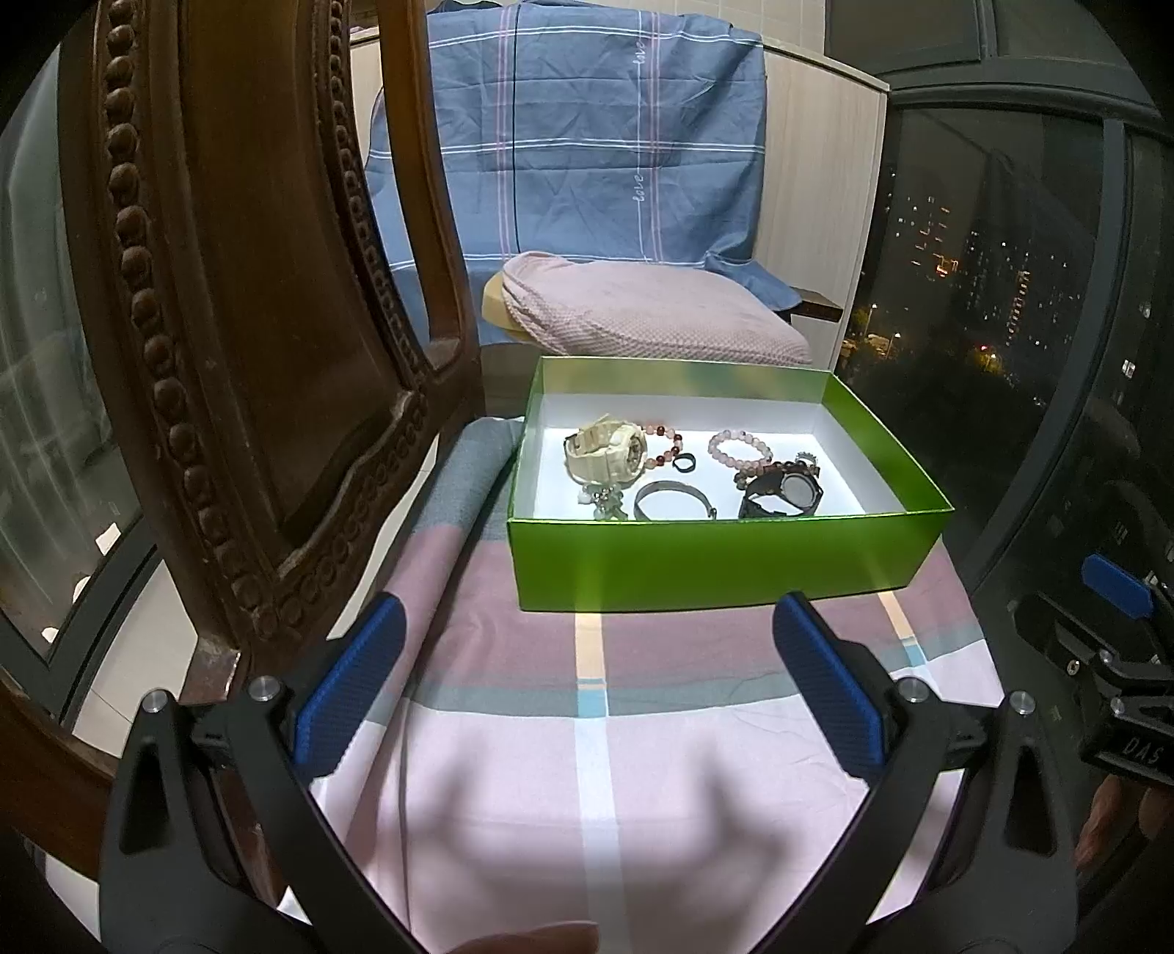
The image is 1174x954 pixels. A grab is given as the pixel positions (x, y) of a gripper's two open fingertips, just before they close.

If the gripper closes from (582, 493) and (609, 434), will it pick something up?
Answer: Yes

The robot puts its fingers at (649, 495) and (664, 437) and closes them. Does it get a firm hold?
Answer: No

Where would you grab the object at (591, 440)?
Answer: [[555, 450], [642, 478]]

